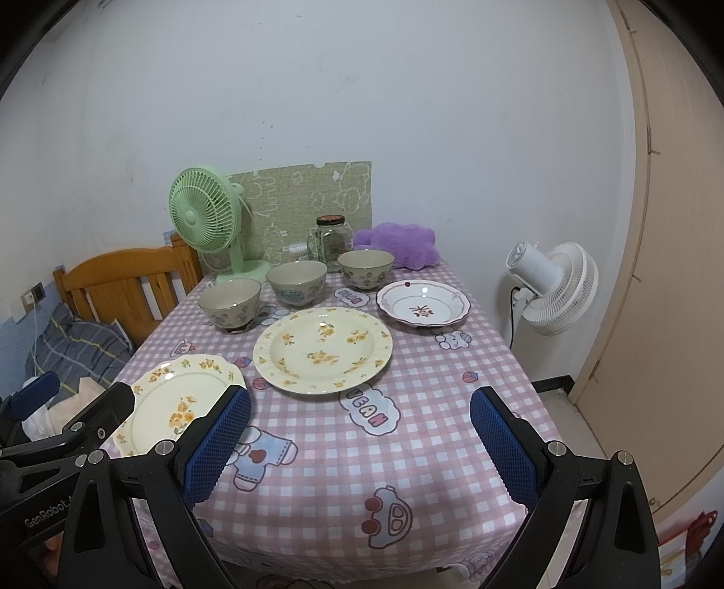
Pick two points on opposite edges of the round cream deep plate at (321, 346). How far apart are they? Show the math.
Physical span ≈ 20.4 cm
Edges: (253, 351), (392, 351)
Span in the image = 392 − 253 = 139 px
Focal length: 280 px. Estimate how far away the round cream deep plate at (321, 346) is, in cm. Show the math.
Distance = focal length × physical span ÷ span in the image = 280 × 20.4 ÷ 139 = 41.1 cm
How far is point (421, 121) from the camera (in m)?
0.61
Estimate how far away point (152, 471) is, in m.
0.05
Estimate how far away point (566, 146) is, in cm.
61.0
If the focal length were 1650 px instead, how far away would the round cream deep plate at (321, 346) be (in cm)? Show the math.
Distance = focal length × physical span ÷ span in the image = 1650 × 20.4 ÷ 139 = 242.2 cm
